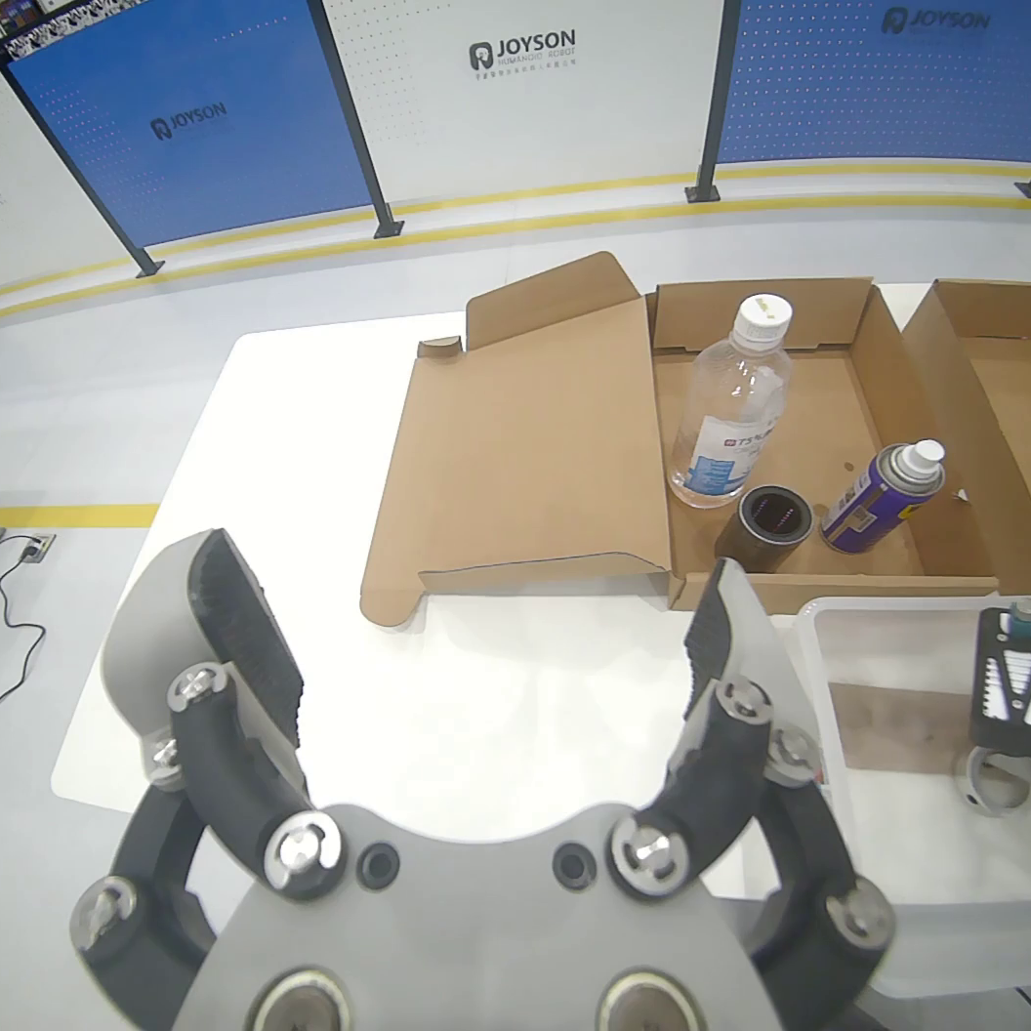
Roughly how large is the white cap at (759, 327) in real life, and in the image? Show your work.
Actual size ≈ 3.3 cm
Endpoints: (751, 350), (772, 295)
Size in pixels = √((772 - 751)² + (350 - 295)²) = 59 px
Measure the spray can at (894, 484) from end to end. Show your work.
Actual size ≈ 11.0 cm
Endpoints: (827, 541), (941, 445)
Size in pixels = √((941 - 827)² + (541 - 445)²) = 149 px
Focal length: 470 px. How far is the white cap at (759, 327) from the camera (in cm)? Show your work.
Depth = focal length · actual size / size in pixels = 470 · 3.3 / 59 = 26.3 cm
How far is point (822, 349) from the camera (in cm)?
47.6
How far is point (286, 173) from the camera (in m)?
2.147
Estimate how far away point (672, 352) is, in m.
0.508
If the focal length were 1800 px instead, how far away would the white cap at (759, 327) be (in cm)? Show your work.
Depth = focal length · actual size / size in pixels = 1800 · 3.3 / 59 = 100.7 cm
